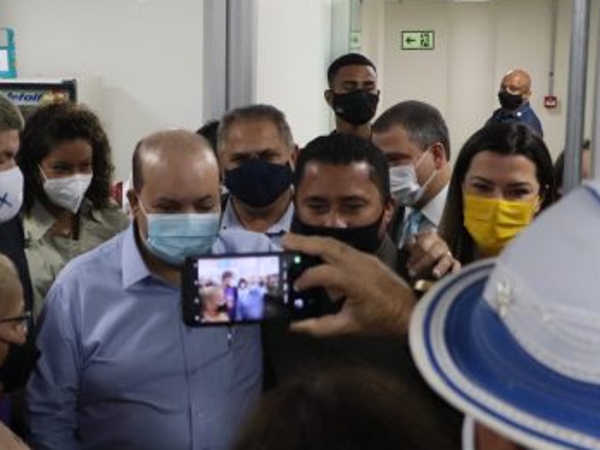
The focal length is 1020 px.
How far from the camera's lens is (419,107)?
13.2ft

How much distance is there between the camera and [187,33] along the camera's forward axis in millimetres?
6564

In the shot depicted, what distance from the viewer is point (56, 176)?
3248mm

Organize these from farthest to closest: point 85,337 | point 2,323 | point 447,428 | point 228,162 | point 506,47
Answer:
point 506,47, point 228,162, point 85,337, point 2,323, point 447,428

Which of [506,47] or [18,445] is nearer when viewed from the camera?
[18,445]

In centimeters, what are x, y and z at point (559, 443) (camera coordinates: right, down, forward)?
(22, 18, 91)

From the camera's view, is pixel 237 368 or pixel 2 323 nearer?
pixel 2 323

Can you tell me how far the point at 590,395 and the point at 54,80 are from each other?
5.76 meters

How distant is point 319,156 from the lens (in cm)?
245

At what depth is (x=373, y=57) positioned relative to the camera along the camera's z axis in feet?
36.5

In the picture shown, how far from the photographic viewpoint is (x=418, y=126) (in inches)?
155

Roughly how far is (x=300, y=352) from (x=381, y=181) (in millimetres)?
491

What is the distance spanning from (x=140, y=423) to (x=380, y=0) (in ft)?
31.1

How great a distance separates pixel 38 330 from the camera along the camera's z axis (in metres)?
2.33

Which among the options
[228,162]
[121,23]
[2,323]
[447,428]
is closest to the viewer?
[447,428]

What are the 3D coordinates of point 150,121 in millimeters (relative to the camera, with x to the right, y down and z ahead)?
(-977, -677, 6613)

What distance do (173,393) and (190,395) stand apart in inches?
1.5

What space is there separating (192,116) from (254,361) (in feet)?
14.7

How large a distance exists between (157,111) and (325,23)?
3.11 meters

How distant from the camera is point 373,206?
245cm

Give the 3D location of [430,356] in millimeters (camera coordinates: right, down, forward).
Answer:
(126, 129, 1042)

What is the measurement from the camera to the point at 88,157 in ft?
10.9

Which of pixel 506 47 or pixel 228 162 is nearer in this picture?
pixel 228 162
